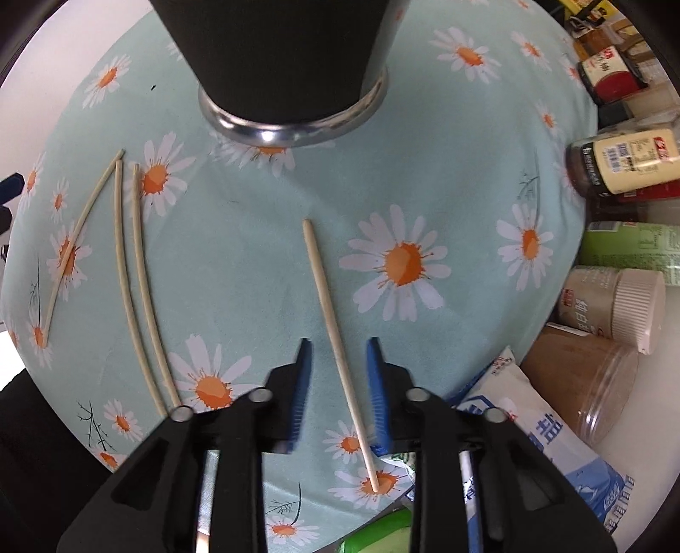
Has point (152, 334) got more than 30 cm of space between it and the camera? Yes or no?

No.

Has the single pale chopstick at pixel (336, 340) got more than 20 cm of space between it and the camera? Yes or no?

No.

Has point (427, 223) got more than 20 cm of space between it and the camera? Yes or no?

No.

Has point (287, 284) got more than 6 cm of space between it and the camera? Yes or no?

Yes.

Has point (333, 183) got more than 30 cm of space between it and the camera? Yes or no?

No.

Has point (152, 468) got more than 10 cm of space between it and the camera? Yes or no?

No.

